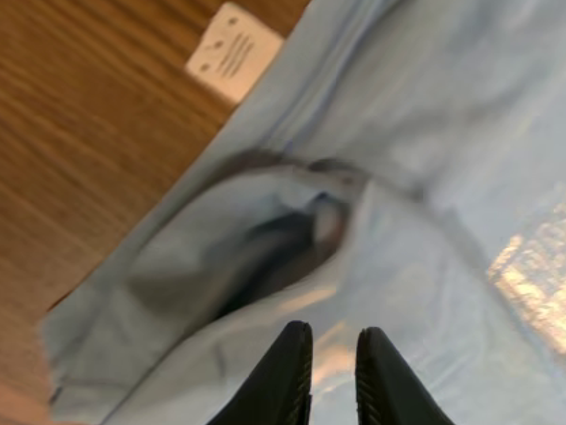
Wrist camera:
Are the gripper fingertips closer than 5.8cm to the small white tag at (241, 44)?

Nope.

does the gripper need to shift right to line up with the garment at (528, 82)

Yep.

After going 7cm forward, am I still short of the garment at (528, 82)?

Yep.

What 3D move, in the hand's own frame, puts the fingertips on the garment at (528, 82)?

Right: 7.0cm, then up: 3.6cm, then forward: 9.1cm.

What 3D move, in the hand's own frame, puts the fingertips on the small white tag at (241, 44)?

Left: 3.1cm, then up: 5.1cm, then forward: 8.1cm.

